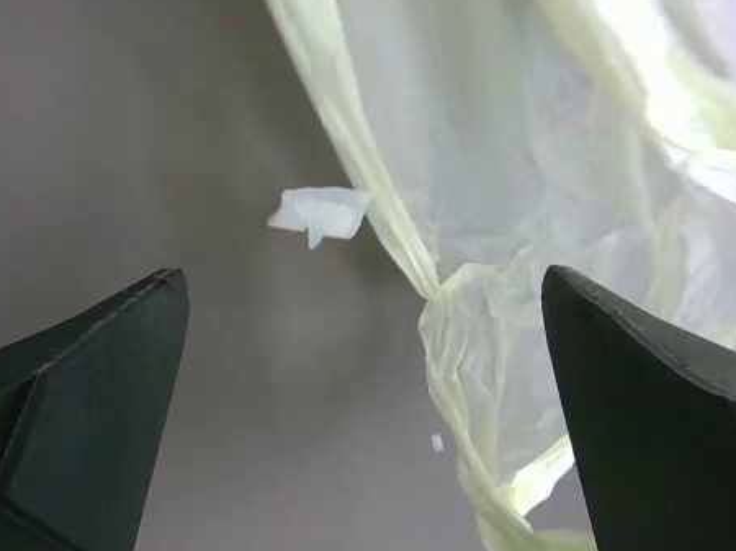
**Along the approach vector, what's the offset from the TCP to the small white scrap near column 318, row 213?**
Roughly 8.3 cm.

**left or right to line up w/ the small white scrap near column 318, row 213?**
I'm going with left.

